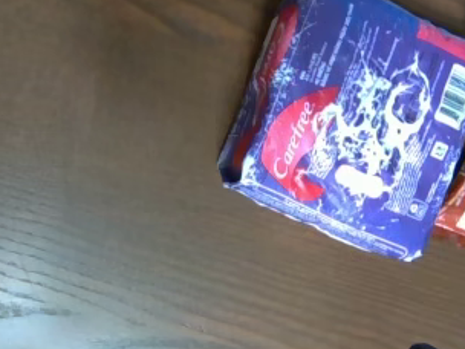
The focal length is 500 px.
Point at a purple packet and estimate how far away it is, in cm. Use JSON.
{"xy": [346, 140], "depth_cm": 25.7}
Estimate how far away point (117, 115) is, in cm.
30.2
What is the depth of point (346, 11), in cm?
25.3
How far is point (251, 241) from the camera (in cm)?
32.0
